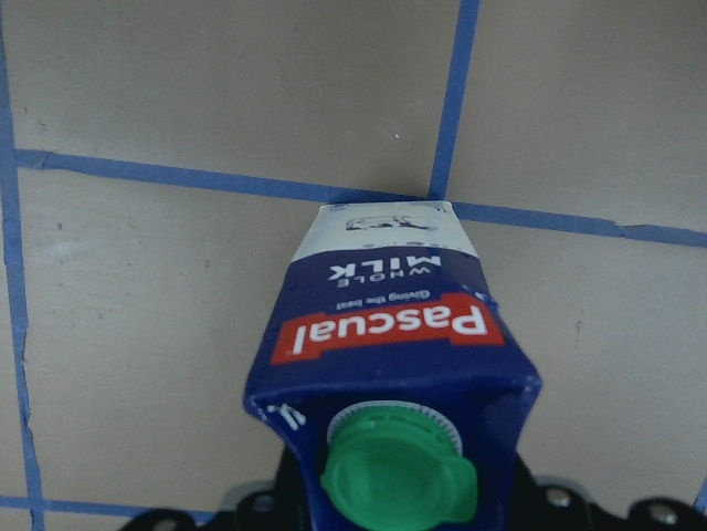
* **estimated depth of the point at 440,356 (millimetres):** 119
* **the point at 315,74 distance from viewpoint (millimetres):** 268
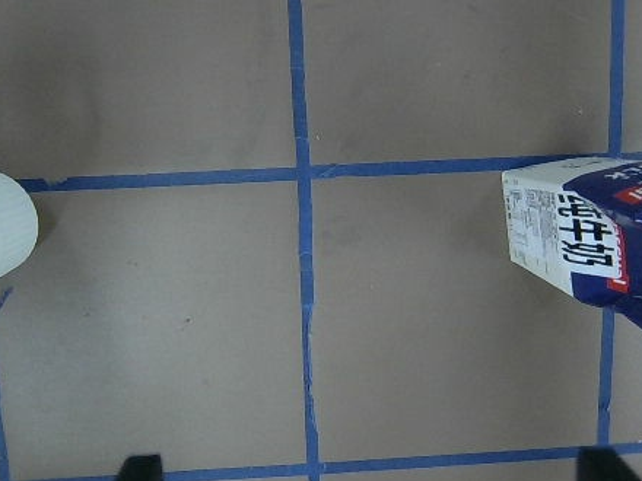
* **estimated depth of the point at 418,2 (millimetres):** 485
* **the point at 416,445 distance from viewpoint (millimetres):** 554
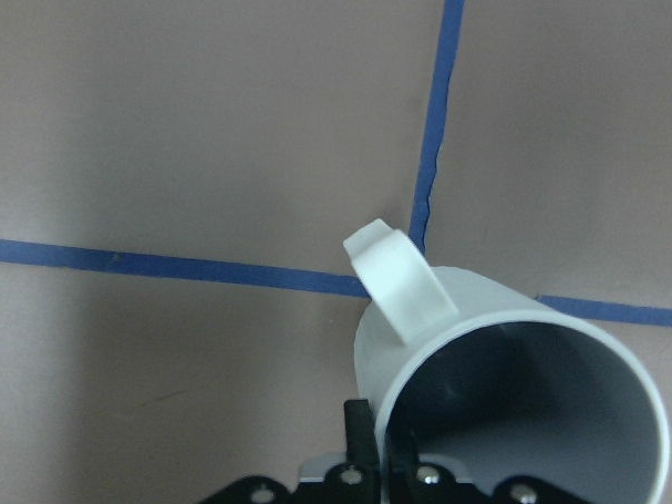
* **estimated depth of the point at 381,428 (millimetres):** 144
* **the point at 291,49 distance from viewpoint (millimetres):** 230
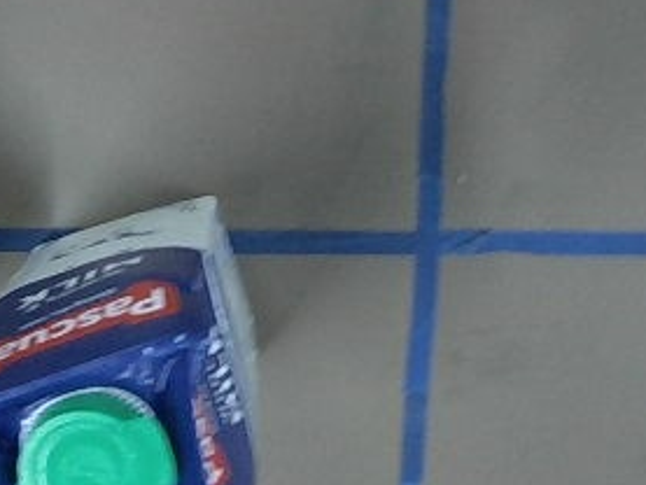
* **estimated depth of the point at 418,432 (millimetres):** 454
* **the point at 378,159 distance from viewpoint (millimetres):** 428
